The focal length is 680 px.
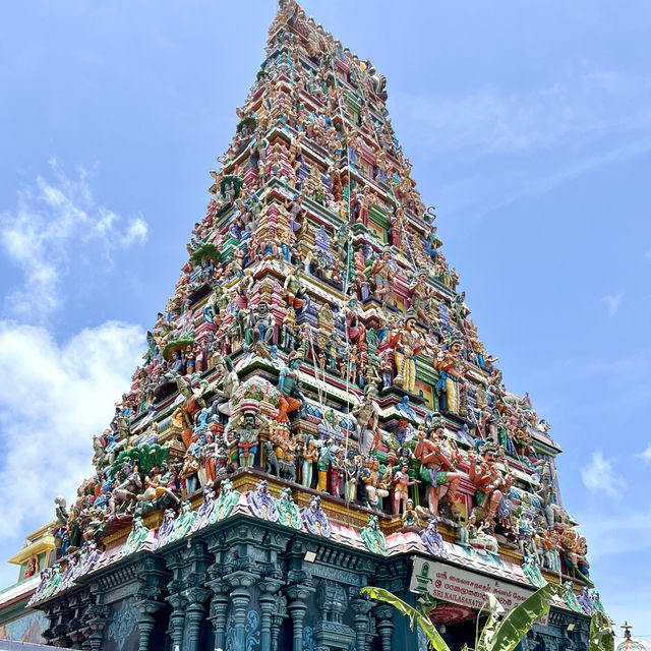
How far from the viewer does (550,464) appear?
29656 mm

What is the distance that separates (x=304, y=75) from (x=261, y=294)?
16.4 meters

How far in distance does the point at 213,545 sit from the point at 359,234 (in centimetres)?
1454

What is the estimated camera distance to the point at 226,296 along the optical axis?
69.1ft

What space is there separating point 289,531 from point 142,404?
399 inches

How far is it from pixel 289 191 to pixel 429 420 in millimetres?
9726

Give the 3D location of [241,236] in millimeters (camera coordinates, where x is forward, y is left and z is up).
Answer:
(24312, 3016, 3199)

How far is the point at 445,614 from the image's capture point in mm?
17000

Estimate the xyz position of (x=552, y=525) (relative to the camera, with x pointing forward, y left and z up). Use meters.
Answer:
(22.25, -7.48, -6.57)

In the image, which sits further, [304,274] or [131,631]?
[304,274]

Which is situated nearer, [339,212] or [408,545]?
[408,545]

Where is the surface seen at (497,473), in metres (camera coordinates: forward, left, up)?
(19.91, -5.07, -4.36)

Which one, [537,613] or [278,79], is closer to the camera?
[537,613]

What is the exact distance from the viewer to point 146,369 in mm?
24016

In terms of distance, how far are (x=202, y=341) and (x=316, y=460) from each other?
6.60 m

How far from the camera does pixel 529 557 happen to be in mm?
19484

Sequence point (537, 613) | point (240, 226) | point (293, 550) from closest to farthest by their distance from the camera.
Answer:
point (537, 613) → point (293, 550) → point (240, 226)

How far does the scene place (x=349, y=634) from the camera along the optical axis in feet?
48.2

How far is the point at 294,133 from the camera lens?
27234 mm

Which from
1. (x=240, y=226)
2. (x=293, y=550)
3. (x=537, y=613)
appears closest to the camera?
(x=537, y=613)

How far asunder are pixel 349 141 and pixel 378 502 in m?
17.7

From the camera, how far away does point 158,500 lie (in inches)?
646

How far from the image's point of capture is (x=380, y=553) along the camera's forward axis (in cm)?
1578
